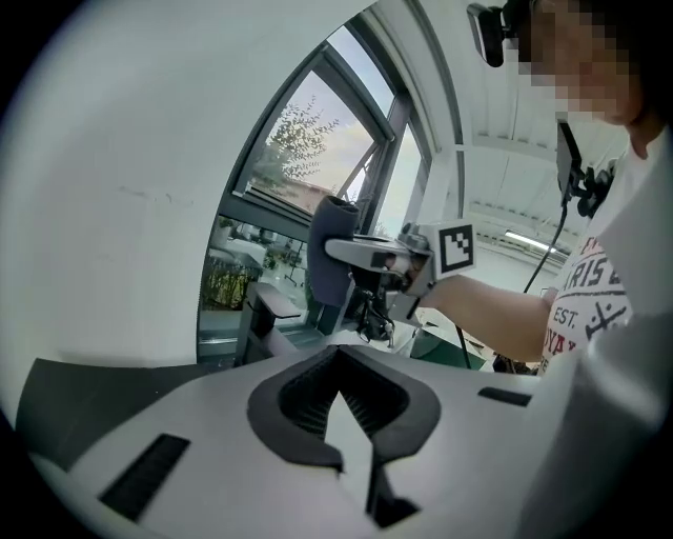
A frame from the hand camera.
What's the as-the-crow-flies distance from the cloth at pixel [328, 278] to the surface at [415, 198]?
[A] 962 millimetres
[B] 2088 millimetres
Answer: B
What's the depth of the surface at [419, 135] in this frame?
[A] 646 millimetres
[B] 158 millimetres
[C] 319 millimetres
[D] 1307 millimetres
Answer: D
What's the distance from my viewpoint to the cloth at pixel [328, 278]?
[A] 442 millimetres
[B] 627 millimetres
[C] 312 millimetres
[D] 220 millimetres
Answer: D
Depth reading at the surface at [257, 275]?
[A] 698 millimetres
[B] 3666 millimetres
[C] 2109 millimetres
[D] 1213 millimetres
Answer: A
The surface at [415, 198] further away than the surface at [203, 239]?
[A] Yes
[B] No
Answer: A
